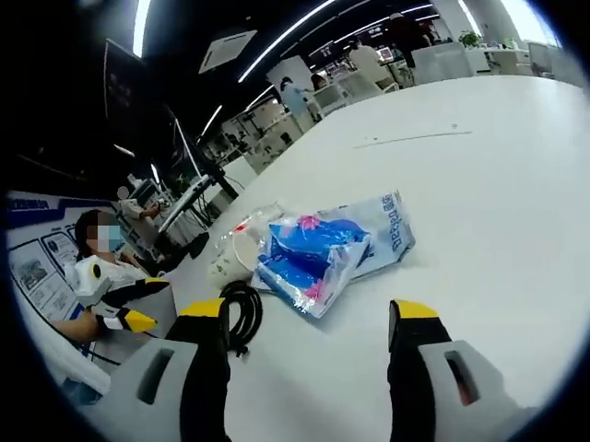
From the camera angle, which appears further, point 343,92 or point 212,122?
point 212,122

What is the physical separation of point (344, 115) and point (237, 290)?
33.64 inches

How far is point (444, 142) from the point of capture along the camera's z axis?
268mm

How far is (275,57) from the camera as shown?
4.261 metres

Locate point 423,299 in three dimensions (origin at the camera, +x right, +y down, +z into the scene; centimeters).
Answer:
(10.3, 7.4, 13.5)

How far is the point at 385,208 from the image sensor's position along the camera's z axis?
226 mm

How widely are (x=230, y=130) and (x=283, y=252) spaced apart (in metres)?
5.702

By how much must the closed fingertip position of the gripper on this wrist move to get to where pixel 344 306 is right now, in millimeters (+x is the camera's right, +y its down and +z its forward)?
(28, 36, 50)

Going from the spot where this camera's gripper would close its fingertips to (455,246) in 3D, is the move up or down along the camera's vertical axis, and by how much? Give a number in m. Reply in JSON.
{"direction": "up", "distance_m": 0.024}

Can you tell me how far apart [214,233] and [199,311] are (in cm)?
55.5

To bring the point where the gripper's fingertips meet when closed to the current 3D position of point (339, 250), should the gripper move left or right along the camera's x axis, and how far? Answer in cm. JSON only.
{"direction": "right", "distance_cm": 2.0}

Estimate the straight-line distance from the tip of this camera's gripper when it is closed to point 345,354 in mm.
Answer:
73

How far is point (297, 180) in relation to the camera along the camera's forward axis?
1.640 ft

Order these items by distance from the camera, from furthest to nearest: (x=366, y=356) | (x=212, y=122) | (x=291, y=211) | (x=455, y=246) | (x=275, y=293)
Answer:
(x=212, y=122) > (x=291, y=211) > (x=275, y=293) > (x=455, y=246) > (x=366, y=356)

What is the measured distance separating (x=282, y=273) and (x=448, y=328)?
19.2cm

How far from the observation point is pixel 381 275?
7.10 inches

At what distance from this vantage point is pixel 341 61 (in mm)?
2559

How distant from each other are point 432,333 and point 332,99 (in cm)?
317.5

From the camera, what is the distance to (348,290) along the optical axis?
189 millimetres

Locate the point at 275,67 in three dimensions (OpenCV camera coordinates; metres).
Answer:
(-0.889, -4.424, 4.565)

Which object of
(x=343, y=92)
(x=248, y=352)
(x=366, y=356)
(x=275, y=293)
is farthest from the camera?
(x=343, y=92)

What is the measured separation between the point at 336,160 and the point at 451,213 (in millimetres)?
320

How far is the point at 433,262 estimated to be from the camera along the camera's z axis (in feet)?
0.503

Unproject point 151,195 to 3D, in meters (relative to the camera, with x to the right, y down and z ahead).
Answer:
(-3.491, -0.439, 3.411)

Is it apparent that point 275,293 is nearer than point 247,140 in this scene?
Yes

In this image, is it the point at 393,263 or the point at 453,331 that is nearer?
the point at 453,331

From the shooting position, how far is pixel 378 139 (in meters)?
0.419
